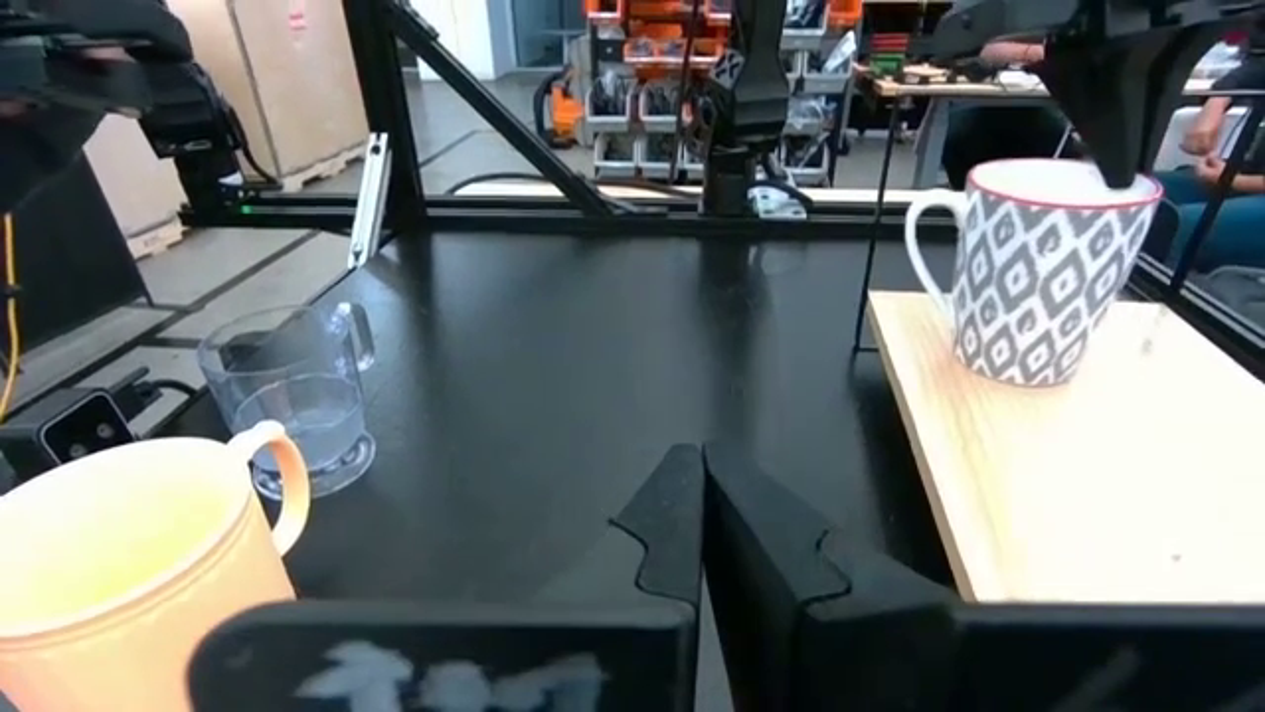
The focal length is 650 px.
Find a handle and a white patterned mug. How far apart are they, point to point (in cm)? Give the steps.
Handle: at (269, 436), depth ≈ 26.7 cm
White patterned mug: at (1052, 228), depth ≈ 28.8 cm
Offset across the image ≈ 35.2 cm
Depth offset = 28.8 - 26.7 = 2.1 cm
Distance = √(offset across the image² + depth offset²) = √(35.2² + 2.1²) = 35.3 cm
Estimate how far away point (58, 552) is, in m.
0.220
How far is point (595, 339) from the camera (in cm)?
49.0
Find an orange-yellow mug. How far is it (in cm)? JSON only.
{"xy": [143, 550], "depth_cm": 23.8}
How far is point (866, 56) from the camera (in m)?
2.155
